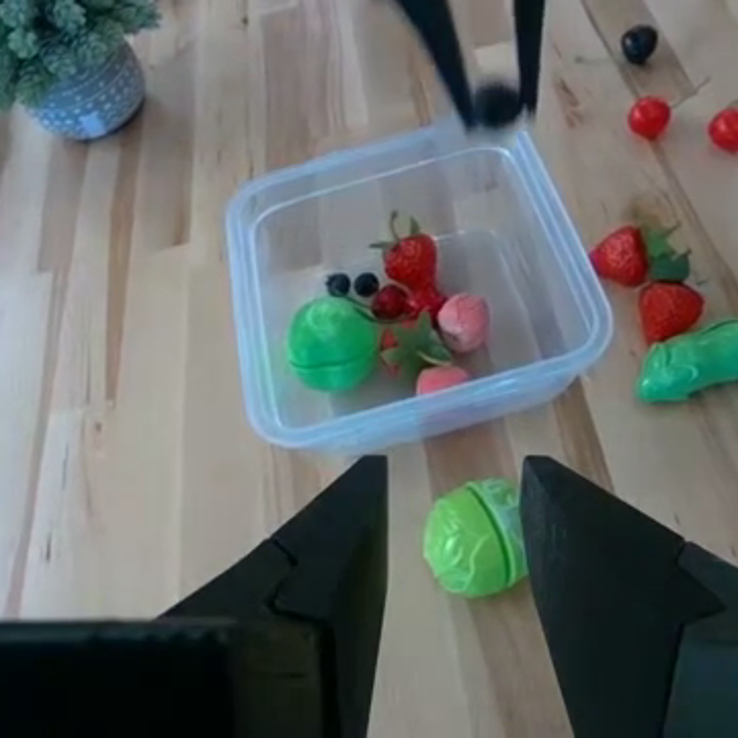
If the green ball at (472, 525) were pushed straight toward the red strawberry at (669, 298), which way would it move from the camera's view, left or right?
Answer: right
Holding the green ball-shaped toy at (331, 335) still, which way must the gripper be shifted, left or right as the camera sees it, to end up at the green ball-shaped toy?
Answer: left
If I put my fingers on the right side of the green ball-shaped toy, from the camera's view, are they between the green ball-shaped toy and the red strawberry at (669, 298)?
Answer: yes
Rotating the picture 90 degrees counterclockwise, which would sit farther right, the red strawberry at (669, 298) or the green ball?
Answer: the green ball
